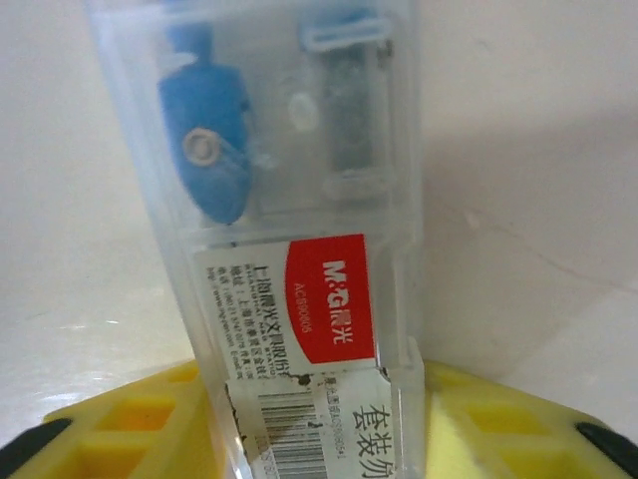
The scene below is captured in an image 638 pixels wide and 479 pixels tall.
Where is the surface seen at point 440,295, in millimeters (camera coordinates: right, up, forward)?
(26, -12, 82)

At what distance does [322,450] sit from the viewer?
7.8 centimetres

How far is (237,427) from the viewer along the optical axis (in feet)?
0.247

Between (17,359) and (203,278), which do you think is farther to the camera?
(17,359)

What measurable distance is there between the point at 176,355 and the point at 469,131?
0.077 metres

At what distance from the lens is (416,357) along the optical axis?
0.072 meters

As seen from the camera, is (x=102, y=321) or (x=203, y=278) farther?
(x=102, y=321)

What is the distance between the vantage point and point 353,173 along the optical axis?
0.058 m

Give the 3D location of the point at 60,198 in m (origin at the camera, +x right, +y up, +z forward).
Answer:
(-0.048, 0.008, 0.073)

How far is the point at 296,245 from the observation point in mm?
61

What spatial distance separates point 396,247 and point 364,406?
1.24 inches

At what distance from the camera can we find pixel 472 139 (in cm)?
6.8

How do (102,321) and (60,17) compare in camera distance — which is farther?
(102,321)

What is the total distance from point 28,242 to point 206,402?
0.047m

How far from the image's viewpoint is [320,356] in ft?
0.227

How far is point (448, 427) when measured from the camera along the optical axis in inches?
2.70
